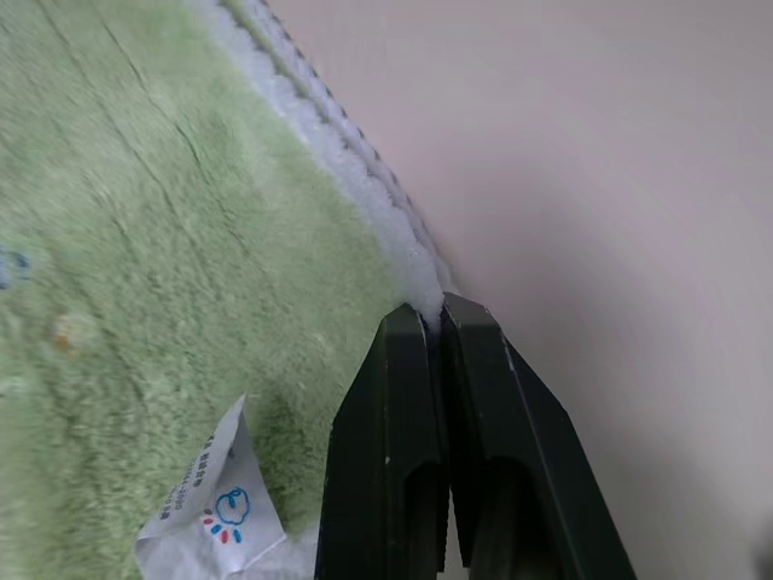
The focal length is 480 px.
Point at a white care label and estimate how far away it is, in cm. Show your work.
Location: (215, 525)
Edges: (182, 479), (274, 545)
Span in the image = sqrt((274 - 182)^2 + (545 - 479)^2) = 113 px
Physical span ≈ 2.3 cm
Distance = focal length * physical span / span in the image = 480 * 2.3 / 113 = 9.8 cm
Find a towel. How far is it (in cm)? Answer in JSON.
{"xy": [202, 253], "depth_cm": 11.1}
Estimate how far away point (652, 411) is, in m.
0.130
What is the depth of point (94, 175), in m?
0.117
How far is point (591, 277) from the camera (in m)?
0.144
